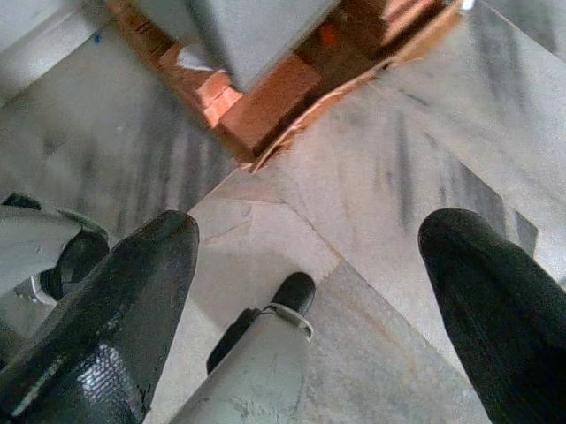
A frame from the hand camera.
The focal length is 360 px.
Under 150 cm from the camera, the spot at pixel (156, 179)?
yes

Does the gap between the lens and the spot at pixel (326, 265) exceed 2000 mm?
no

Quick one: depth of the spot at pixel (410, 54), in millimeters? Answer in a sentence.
The distance from the camera to the spot at pixel (410, 54) is 745 mm.

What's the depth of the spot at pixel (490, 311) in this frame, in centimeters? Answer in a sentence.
From the lens, the spot at pixel (490, 311) is about 7.0 cm away.

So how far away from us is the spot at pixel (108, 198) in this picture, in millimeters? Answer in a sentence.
From where the picture was taken, the spot at pixel (108, 198) is about 750 mm away.

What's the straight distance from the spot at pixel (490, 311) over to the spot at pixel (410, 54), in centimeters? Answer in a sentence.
The segment joining the spot at pixel (490, 311) and the spot at pixel (410, 54) has a length of 78.9 cm.

